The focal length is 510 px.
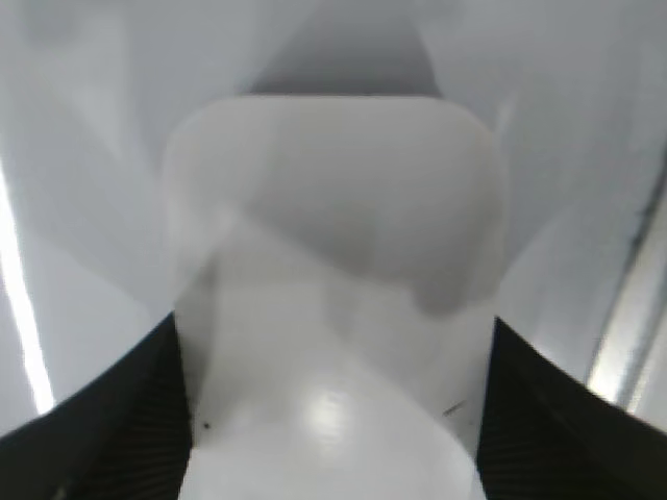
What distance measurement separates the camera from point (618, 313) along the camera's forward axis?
0.424 feet

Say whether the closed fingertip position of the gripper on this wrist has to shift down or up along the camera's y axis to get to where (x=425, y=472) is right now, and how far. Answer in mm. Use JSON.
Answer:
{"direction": "down", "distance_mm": 25}

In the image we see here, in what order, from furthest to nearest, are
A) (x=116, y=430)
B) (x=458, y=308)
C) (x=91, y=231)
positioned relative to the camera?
1. (x=91, y=231)
2. (x=458, y=308)
3. (x=116, y=430)

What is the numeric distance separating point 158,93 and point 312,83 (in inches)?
1.21

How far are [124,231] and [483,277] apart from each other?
0.077 meters

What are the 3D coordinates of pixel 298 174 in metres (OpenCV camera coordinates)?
(-0.006, -0.010, 0.086)

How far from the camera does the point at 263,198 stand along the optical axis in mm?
88

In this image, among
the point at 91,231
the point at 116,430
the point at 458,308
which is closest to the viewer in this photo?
the point at 116,430

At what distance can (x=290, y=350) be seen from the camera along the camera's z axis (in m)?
0.098

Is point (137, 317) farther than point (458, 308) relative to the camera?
Yes

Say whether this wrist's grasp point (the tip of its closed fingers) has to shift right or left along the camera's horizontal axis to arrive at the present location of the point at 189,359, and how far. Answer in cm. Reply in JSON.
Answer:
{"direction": "left", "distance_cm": 2.7}

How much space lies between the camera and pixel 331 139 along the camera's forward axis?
0.084 metres

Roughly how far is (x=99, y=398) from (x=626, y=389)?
5.15 inches

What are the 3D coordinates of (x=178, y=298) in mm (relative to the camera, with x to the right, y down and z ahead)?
(-29, 13, 96)

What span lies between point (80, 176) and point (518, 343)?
0.312 feet

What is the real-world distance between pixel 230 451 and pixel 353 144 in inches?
2.70

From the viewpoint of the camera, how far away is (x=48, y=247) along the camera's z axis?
11.6 centimetres

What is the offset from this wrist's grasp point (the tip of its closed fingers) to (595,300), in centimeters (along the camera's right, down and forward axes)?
(6.5, -0.8, 0.6)

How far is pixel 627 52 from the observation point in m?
0.103

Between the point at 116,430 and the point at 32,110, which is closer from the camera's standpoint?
the point at 116,430

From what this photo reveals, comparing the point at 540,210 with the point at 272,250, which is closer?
the point at 272,250

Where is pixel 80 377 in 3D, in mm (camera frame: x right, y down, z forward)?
(-65, 37, 131)

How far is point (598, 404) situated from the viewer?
7.7 cm

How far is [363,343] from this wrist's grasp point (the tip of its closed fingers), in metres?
0.025

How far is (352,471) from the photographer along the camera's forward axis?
0.107 metres

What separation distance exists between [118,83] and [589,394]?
0.332 feet

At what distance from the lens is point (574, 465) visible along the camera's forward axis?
0.209ft
